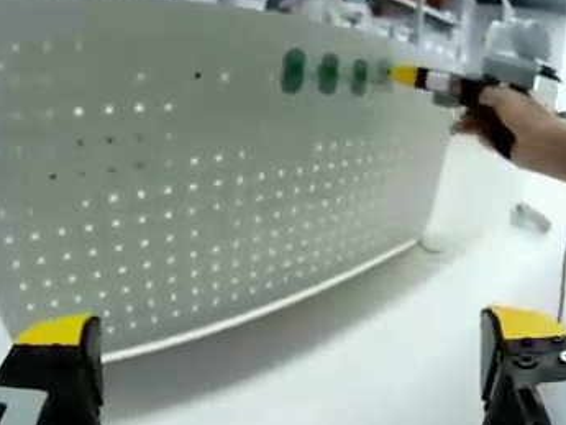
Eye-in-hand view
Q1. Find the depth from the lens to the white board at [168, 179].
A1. 30.4 cm

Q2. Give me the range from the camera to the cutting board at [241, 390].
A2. no cutting board in view

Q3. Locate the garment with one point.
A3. not in this picture

